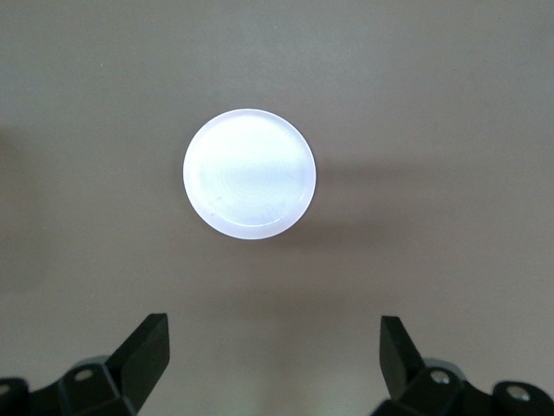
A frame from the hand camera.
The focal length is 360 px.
Along the gripper's pointing direction, the pale pink plate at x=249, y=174 lies ahead of the fingertips by 365 millimetres.
For the fingers to line up with the pale pink plate, the hand should shift 60 millimetres left.
